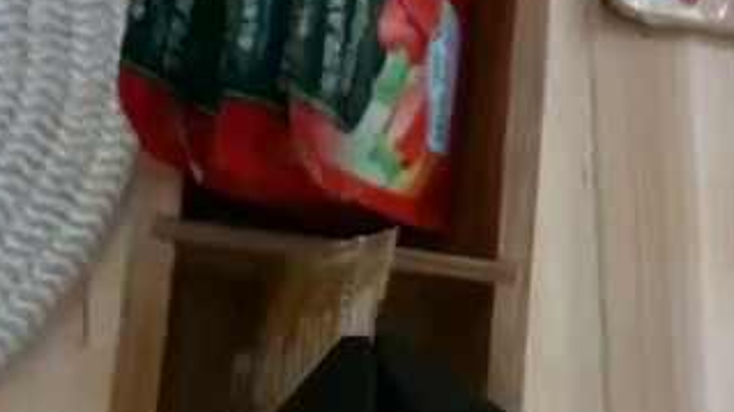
Measured from the camera, the spot at (5, 327) is 6.2 in away.
The estimated depth of the spot at (132, 378) from the camera is 5.1 in.
The distance from the camera to the spot at (518, 17) comes out to 6.3 in.
